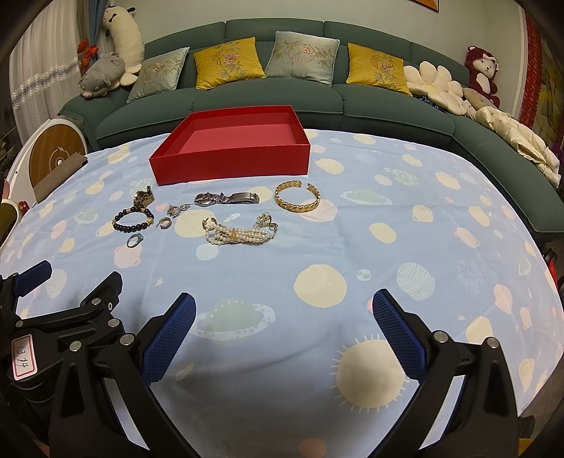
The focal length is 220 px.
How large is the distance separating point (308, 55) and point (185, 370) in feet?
4.710

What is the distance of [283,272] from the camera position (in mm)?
200

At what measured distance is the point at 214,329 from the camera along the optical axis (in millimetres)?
158

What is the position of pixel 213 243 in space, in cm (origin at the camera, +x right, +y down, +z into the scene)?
(-7.3, 1.6, 22.4)

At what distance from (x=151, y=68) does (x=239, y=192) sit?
1.504m

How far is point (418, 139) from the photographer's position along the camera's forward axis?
89.5 cm

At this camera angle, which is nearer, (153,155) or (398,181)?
(153,155)

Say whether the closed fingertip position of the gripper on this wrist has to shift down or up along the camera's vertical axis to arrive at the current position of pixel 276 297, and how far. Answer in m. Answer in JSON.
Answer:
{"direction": "down", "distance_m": 0.023}

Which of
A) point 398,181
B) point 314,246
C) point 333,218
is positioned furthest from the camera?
point 398,181

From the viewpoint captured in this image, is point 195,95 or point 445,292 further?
point 195,95

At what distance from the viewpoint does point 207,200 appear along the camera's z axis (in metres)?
0.271

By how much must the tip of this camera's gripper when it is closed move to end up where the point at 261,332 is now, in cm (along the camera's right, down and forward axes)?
(-1.8, 4.7, 2.9)

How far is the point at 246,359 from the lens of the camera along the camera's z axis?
0.143 meters

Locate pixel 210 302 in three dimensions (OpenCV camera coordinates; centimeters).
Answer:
(-6.3, 6.5, 17.6)

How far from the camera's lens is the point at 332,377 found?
131mm

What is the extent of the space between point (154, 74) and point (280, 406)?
1654 millimetres

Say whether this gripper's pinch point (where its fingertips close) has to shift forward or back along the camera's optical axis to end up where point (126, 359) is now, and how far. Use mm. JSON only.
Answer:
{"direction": "back", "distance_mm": 79}

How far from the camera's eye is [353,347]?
0.484 feet

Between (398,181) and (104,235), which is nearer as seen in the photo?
(104,235)

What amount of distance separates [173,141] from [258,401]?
41.2 centimetres

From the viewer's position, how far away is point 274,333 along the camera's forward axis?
159 millimetres

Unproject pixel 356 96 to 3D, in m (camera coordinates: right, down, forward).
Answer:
(0.354, -0.634, 0.858)

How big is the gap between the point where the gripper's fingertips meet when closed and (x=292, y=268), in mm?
74

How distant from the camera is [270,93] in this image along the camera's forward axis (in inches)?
33.68

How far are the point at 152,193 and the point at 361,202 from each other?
307 mm

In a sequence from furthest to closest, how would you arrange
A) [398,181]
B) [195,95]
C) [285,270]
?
[195,95], [398,181], [285,270]

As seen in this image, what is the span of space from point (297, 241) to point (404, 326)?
16.0cm
